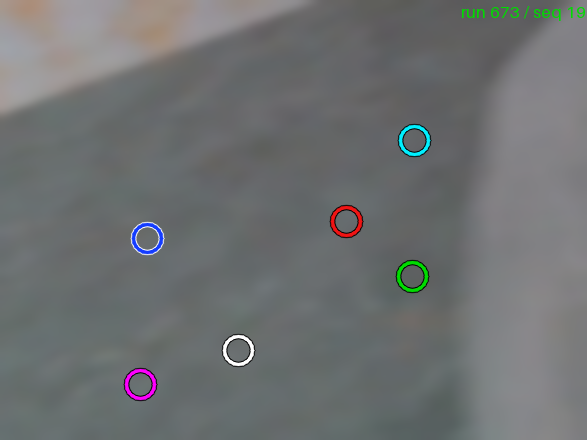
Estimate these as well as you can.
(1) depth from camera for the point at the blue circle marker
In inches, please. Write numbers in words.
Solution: twenty-two inches
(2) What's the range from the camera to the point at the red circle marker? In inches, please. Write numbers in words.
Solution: twenty-one inches
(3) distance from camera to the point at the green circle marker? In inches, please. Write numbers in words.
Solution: twenty inches
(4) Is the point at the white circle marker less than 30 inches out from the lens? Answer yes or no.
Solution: yes
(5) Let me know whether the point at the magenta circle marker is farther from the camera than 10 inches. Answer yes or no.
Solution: yes
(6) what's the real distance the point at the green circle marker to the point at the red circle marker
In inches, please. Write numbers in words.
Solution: two inches
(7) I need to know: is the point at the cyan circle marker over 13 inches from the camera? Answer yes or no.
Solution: yes
